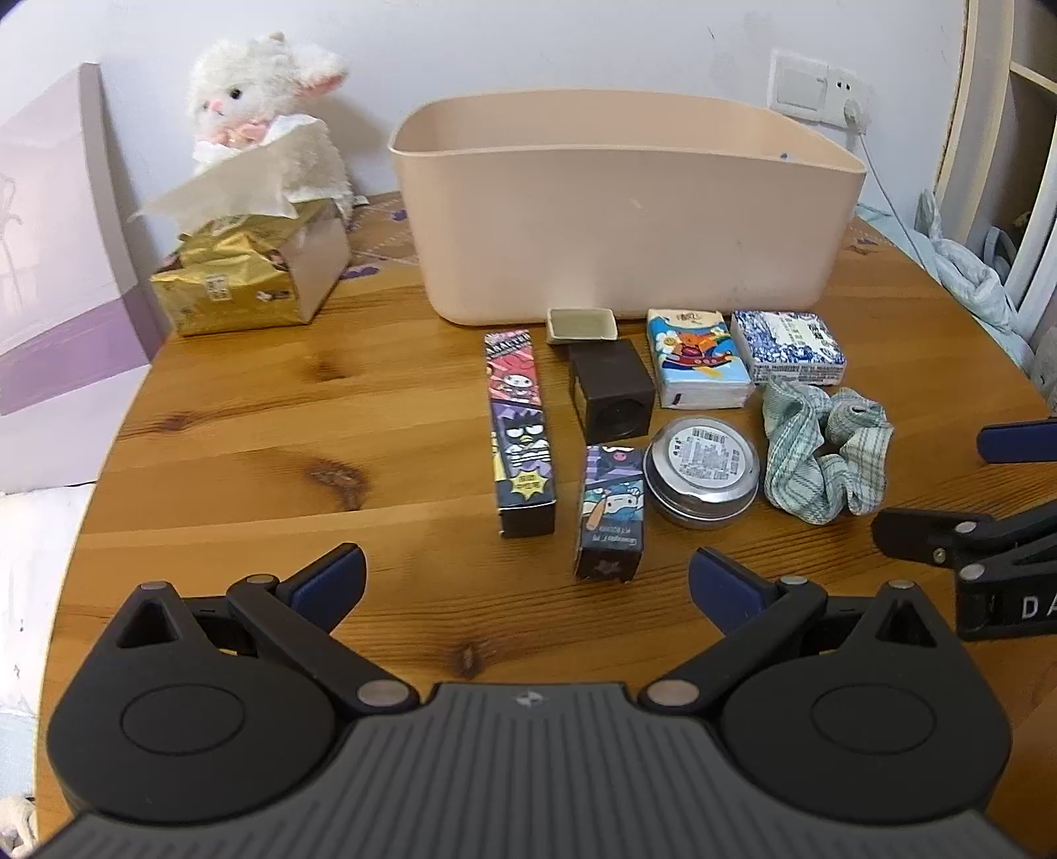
Operator: With the camera turning leftward, would whatever is at the centre of the current view leave the shot later or earlier than the gold tissue box located at [255, 269]?
(A) later
(B) earlier
Robot: B
Operator: If someone accidentally deleted half the image and the gold tissue box located at [255, 269] survived, which half went, left or right?
(A) left
(B) right
Robot: B
